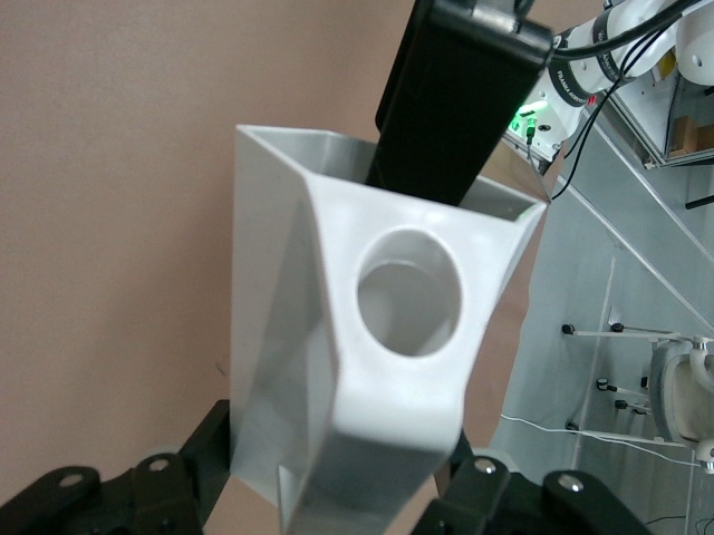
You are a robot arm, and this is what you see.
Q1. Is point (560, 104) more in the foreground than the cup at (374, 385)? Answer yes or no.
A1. No.

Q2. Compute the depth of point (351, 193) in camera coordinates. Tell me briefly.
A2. Maybe 10.3 centimetres.

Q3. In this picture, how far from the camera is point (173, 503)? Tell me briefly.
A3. Its depth is about 9.1 centimetres.

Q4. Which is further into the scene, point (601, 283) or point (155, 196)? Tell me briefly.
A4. Point (601, 283) is the farther one.

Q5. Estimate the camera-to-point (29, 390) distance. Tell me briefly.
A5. Its depth is about 41.2 centimetres.

